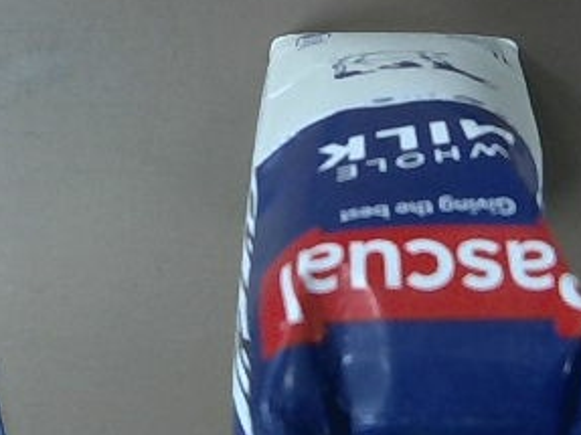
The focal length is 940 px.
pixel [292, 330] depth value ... 13.1 cm
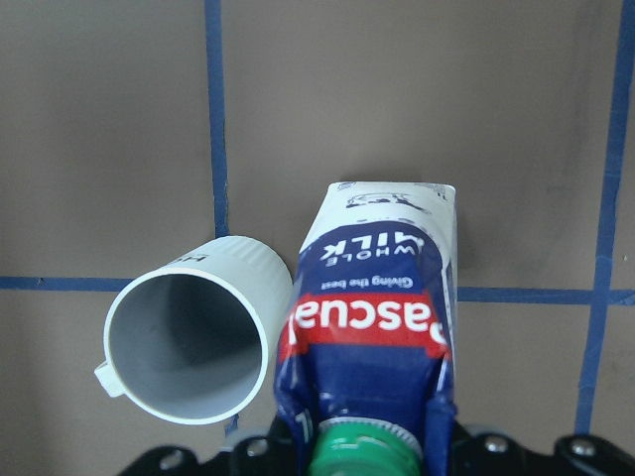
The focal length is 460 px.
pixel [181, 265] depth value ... 22.5 cm
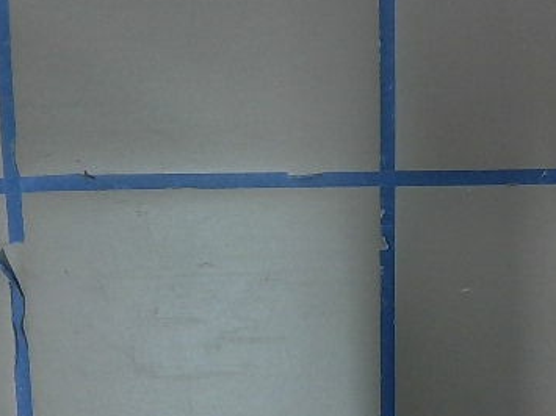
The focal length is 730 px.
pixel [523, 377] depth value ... 46.8 cm
